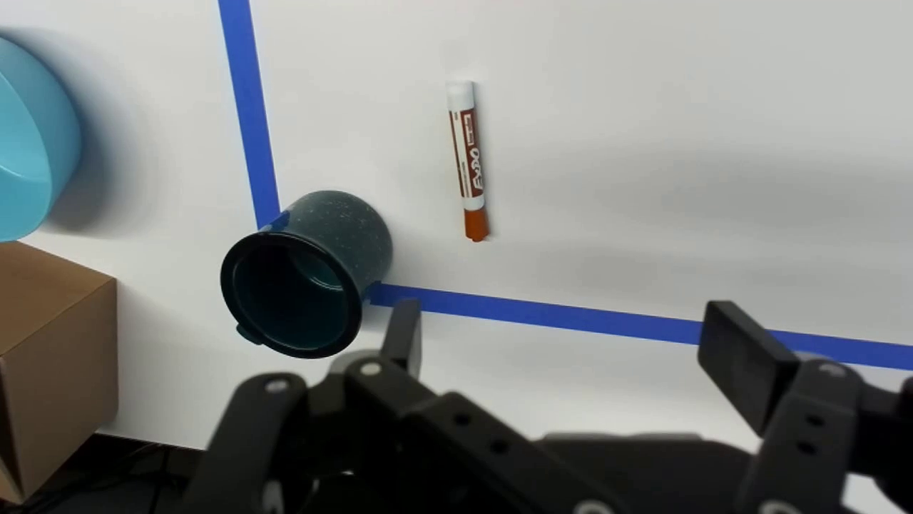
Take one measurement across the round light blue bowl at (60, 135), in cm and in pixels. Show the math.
True size ≈ 12.6 cm
Opposite edges: (40, 61), (40, 225)
Apparent size = 225 - 61 = 164 px
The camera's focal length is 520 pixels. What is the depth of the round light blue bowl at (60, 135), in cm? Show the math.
Depth = focal length · true size / apparent size = 520 · 12.6 / 164 = 40.0 cm
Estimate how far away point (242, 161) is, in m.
0.43
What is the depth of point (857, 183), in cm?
34.9
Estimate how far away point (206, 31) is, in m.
0.38
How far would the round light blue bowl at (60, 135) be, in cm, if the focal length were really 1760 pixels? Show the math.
Depth = focal length · true size / apparent size = 1760 · 12.6 / 164 = 135.2 cm
